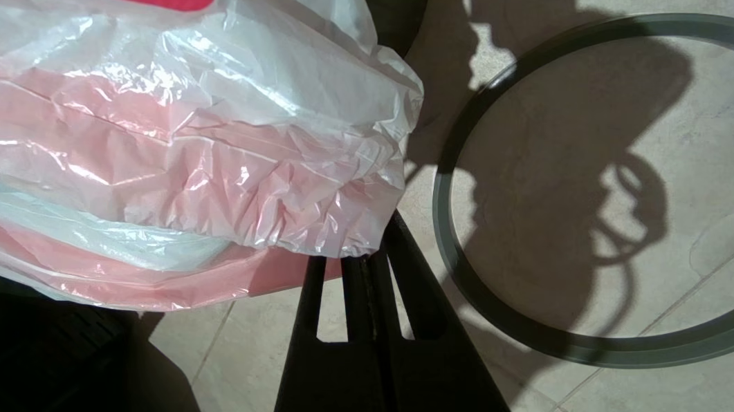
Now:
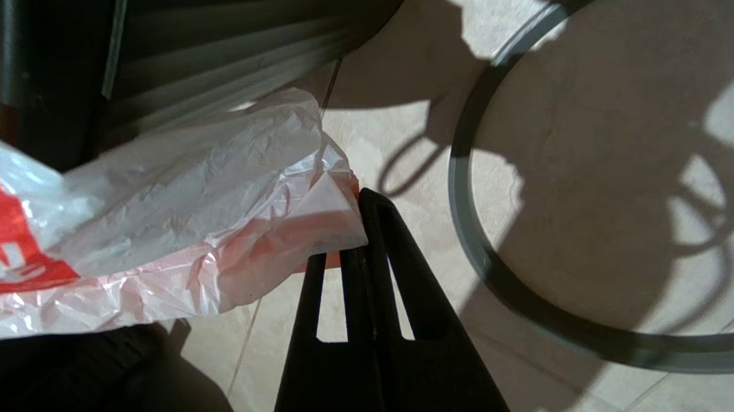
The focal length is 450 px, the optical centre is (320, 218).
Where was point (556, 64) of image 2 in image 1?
[531, 102]
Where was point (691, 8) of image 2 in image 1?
[635, 72]
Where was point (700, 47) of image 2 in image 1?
[640, 103]
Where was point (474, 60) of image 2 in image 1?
[467, 89]
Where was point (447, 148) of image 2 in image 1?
[429, 165]
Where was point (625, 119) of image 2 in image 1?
[581, 153]
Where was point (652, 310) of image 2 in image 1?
[582, 314]
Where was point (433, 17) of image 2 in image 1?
[434, 50]
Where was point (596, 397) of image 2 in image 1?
[536, 391]
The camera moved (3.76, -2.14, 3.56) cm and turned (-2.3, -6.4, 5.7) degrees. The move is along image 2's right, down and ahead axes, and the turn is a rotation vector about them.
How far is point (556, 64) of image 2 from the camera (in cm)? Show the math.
In image 1: (531, 102)
Lens distortion: small
Corrected for the turn = (531, 102) rotated by (2.3, 6.4, -5.7) degrees = (584, 50)
Parallax in x = 584 - 556 = 28 px
Pixels from centre = 584 - 320 = 264 px
Depth = (focal length * move right - pixels from centre * move ahead) / parallax = (450 * 3.76 - 264 * 3.56) / 28 = (1692 - 939.84) / 28 = 752.16 / 28 = 26.9 cm
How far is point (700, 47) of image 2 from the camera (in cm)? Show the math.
In image 1: (640, 103)
Lens distortion: small
Corrected for the turn = (640, 103) rotated by (2.3, 6.4, -5.7) degrees = (712, 34)
Parallax in y = 34 - 47 = -13 px
Pixels from centre = 34 - 218 = -184 px
Depth = (focal length * move down - pixels from centre * move ahead) / parallax = (450 * (-2.14) - (-184) * 3.56) / (-13) = (-963 - (-655.04)) / (-13) = -307.96 / (-13) = 23.7 cm
